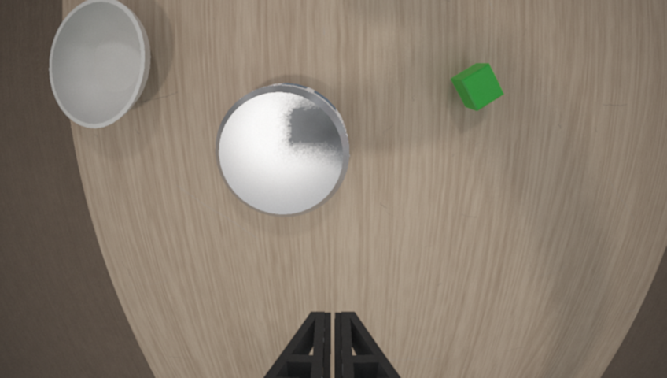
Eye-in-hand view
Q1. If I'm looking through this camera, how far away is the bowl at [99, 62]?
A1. Roughly 20.6 centimeters

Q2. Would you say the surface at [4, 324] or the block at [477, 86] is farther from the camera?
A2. The surface at [4, 324]

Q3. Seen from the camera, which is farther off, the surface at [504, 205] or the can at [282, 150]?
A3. The surface at [504, 205]

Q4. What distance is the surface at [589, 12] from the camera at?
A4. Roughly 19.4 centimeters

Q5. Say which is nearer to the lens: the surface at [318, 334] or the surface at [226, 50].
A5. The surface at [318, 334]

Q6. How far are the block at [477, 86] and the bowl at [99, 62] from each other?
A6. Roughly 27.6 centimeters

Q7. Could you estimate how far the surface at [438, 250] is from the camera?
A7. Roughly 26.6 centimeters

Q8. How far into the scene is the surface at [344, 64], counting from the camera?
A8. Roughly 21.7 centimeters

